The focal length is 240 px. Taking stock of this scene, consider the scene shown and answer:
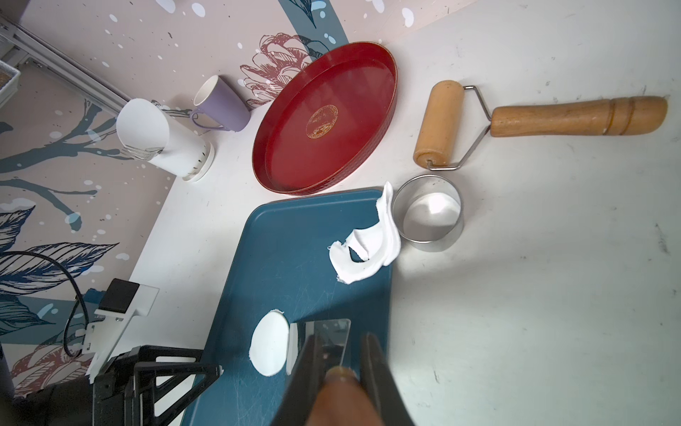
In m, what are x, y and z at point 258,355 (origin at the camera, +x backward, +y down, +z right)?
(-0.295, 0.168, -0.103)

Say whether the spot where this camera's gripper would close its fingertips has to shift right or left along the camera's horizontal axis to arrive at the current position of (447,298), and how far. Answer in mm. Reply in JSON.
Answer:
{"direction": "right", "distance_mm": 99}

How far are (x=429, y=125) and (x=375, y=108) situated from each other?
5.33 inches

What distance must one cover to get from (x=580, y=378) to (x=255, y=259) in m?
0.368

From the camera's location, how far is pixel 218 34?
489mm

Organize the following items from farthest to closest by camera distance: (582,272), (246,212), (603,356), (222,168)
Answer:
1. (222,168)
2. (246,212)
3. (582,272)
4. (603,356)

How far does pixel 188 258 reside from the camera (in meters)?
0.489

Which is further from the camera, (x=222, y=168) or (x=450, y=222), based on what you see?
(x=222, y=168)

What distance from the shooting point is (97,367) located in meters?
0.236

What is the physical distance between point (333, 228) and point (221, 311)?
0.699 feet

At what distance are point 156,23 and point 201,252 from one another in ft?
1.453

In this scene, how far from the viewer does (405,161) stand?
12.32 inches

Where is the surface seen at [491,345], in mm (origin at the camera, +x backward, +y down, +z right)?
(-197, 104, 124)

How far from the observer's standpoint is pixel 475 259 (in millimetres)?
228

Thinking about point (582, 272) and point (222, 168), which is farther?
point (222, 168)

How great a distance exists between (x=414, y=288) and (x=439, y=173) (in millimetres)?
127

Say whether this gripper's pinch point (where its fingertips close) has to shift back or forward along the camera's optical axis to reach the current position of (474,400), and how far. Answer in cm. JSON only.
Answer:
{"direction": "forward", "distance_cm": 9.4}

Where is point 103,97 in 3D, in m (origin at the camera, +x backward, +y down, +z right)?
(-0.617, -0.271, -0.617)

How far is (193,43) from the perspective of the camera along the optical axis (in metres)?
0.510

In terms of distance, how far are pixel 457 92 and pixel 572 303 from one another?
8.68 inches

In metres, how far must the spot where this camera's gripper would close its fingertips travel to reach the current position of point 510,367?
0.172

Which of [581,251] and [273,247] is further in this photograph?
[273,247]

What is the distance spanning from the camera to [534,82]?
26.8 cm

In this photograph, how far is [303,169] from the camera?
41.2cm

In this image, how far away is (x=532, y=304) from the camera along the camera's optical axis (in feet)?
0.639

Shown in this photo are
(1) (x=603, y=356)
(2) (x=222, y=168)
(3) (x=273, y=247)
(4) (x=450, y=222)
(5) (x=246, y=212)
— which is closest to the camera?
(1) (x=603, y=356)

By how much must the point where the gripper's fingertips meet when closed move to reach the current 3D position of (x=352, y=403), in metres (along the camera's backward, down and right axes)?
(0.032, -0.003, 0.002)
